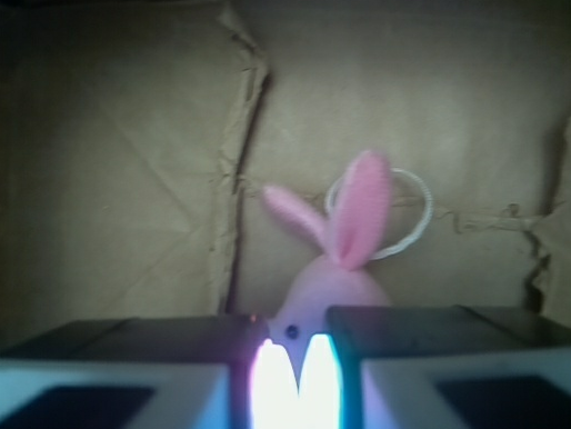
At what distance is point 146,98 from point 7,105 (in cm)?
5.4

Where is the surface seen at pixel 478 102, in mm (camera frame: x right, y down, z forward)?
(62, -36, 115)

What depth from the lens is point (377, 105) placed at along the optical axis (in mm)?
119

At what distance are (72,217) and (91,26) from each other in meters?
0.068

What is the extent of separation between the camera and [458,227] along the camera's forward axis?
0.118 metres

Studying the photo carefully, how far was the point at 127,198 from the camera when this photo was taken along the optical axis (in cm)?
12.7

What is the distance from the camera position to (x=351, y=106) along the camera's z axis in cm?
11.9

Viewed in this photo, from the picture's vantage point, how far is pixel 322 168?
4.77 inches

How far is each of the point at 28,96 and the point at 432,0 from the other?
0.144 m

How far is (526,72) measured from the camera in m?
0.113

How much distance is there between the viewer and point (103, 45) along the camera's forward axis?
0.404 feet

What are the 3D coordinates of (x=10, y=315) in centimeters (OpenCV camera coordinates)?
(-10.5, 3.9, 13.2)

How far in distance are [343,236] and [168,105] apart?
0.076 metres

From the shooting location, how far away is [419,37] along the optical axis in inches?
4.55

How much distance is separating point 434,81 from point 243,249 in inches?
3.27

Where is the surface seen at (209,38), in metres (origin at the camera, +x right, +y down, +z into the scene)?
(-0.025, -0.058, 0.119)

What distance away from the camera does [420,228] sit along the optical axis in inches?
4.66

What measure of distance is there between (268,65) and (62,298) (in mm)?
111
